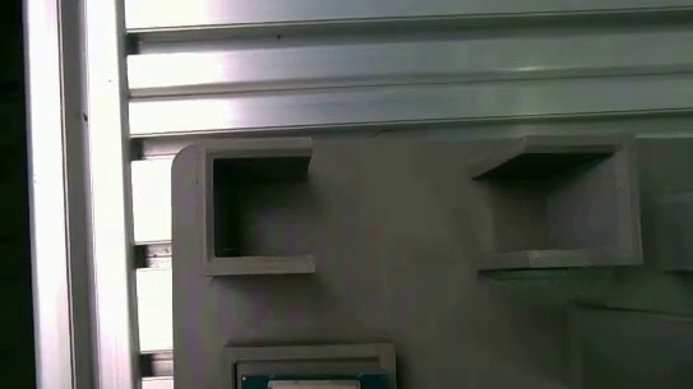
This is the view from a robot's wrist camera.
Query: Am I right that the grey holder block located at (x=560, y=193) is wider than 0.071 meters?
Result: no
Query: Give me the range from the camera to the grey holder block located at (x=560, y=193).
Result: 0.172 meters
